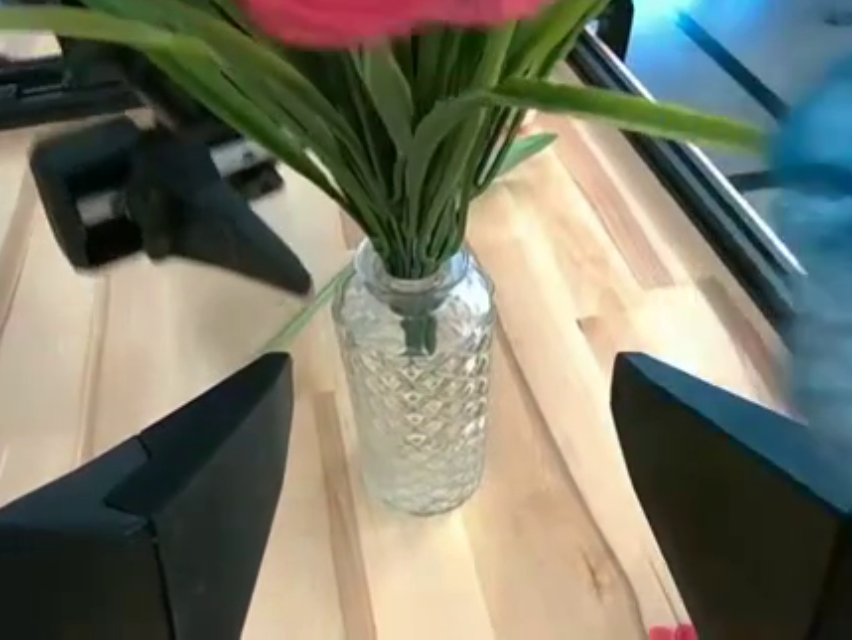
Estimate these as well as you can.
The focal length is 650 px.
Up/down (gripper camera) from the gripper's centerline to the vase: Down
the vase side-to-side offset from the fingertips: Left by 0.3 inches
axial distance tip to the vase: 3.6 inches
